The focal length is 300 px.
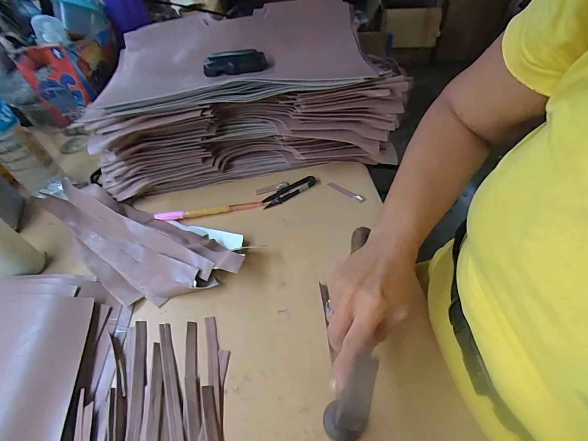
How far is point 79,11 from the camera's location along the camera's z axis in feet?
2.004

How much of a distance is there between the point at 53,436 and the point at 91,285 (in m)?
0.159

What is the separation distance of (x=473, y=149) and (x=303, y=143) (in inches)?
10.37

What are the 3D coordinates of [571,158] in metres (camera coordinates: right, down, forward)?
(0.168, -0.038, 0.184)

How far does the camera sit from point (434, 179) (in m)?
0.303

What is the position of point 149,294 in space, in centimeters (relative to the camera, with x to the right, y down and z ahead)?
(-18.1, 9.2, 37.8)

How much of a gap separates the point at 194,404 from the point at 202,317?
3.58 inches

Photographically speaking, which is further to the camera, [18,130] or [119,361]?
[18,130]

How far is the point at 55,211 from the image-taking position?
0.491m

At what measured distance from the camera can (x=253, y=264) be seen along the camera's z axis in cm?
40.1

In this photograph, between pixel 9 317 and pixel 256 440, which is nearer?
pixel 256 440

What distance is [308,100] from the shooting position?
447 millimetres

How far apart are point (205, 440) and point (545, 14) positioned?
434mm

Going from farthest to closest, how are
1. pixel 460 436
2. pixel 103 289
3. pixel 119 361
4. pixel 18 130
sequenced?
pixel 18 130 → pixel 103 289 → pixel 119 361 → pixel 460 436

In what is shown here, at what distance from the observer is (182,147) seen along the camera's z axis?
1.563 feet

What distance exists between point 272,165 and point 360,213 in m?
0.173

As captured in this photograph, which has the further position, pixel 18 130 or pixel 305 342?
pixel 18 130

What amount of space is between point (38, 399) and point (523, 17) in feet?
1.755

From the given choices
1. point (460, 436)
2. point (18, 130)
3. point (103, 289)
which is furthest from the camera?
point (18, 130)

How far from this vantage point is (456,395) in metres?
0.285

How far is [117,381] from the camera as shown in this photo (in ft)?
1.025

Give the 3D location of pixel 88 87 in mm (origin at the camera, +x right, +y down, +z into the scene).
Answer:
(-408, -264, 601)

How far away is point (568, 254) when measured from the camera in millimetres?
176
